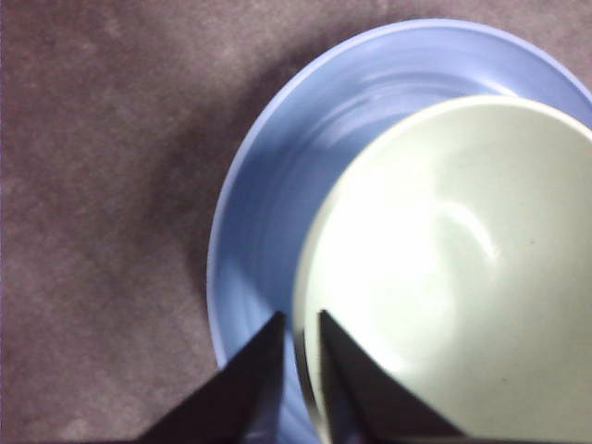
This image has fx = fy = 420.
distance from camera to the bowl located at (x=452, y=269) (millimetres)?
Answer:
Looks like 165 millimetres.
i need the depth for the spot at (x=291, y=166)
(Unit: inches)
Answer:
7 inches, roughly.
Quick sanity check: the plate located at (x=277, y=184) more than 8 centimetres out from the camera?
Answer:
Yes
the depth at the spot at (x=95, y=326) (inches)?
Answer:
Maybe 6 inches.
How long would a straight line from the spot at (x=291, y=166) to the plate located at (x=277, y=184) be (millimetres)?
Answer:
approx 10 millimetres
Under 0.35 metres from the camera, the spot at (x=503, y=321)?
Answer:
Yes
